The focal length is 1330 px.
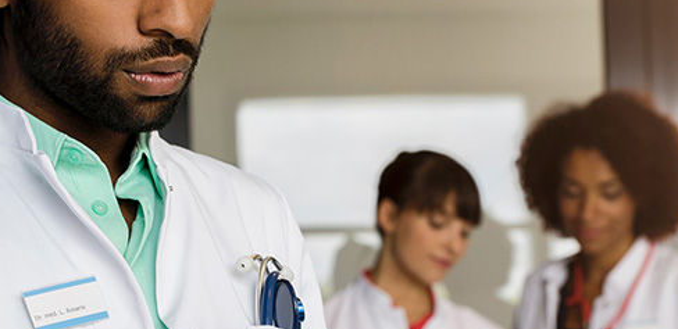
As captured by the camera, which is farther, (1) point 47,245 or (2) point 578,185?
(2) point 578,185

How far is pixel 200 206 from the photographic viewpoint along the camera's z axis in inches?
49.0

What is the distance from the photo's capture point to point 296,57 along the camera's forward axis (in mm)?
3298

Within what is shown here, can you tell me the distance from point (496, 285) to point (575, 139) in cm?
41

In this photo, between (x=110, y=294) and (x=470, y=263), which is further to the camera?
(x=470, y=263)

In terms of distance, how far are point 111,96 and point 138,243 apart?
0.14 metres

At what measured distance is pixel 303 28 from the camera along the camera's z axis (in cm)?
330

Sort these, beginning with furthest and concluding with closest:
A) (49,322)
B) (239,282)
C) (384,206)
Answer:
1. (384,206)
2. (239,282)
3. (49,322)

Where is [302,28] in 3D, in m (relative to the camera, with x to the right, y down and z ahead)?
(-0.09, -0.34, 3.30)

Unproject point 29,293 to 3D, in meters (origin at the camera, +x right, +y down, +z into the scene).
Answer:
(-0.24, 0.10, 1.03)

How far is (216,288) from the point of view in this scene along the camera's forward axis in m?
1.17

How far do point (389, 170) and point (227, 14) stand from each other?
556mm

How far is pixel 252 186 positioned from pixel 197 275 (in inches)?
7.8

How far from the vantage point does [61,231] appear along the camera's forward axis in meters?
1.08

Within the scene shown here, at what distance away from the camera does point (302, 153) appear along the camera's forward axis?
331 centimetres

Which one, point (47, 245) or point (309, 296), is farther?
point (309, 296)

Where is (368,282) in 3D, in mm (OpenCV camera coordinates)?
(71, 286, 3251)

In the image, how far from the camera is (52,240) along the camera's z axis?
1076 mm

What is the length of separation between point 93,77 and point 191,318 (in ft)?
0.72

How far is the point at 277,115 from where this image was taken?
3304mm

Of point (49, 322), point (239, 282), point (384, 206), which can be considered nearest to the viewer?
point (49, 322)

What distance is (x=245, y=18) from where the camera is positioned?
10.8ft

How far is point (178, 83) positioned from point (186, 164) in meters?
0.18
